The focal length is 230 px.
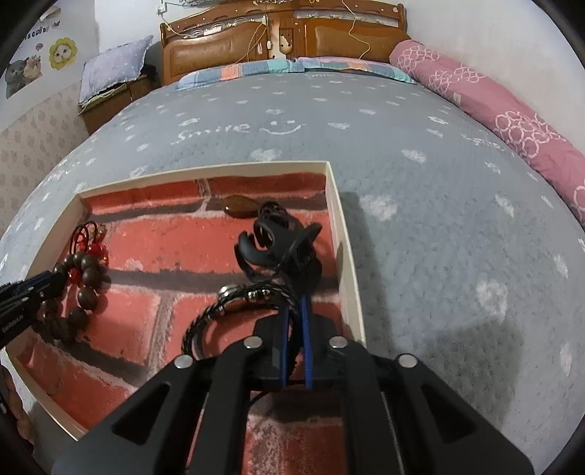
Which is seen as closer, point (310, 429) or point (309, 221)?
point (310, 429)

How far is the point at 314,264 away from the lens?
0.141 metres

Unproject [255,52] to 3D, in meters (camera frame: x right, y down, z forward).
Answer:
(-0.248, -1.208, 1.063)

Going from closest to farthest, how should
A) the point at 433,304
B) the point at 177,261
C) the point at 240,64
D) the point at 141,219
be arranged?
the point at 433,304 → the point at 177,261 → the point at 141,219 → the point at 240,64

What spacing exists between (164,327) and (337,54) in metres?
1.612

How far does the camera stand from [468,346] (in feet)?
0.347

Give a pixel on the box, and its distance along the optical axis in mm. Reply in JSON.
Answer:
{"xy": [347, 255], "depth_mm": 125}

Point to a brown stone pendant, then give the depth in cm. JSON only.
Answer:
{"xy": [240, 206], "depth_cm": 19.1}

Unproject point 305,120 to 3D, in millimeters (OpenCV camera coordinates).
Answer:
(22, -217, 368)

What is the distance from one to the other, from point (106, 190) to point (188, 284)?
0.597ft

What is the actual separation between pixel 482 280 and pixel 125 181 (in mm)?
363

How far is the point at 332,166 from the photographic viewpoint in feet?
0.825

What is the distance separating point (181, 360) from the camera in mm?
61

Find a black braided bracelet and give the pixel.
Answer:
[234,299]

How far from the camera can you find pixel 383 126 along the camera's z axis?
0.351m

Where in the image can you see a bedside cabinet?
(109, 98)

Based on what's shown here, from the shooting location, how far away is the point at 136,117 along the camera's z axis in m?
0.609

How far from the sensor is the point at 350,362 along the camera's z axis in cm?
6.4

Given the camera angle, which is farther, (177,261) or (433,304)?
(177,261)

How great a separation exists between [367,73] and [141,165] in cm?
112.8

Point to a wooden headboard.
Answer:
(285,33)

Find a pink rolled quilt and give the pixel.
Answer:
(504, 113)

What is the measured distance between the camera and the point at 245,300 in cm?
13.2
